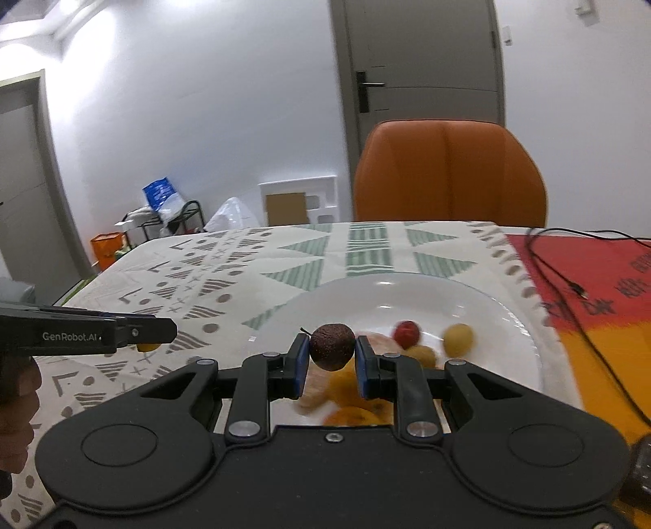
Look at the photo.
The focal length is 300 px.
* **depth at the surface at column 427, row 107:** 139.0 cm
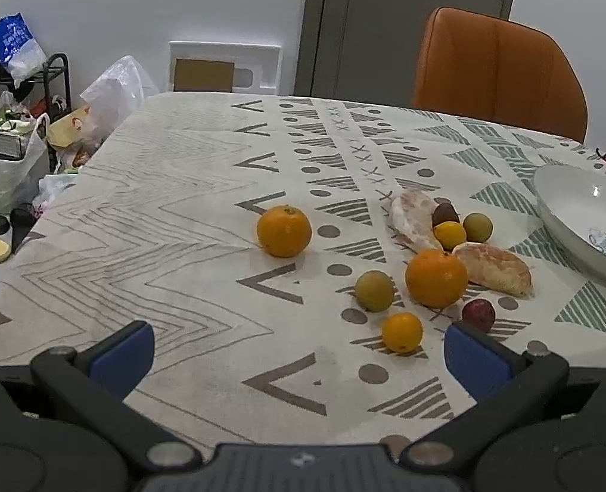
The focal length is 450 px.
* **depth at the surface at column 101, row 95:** 150.2 cm
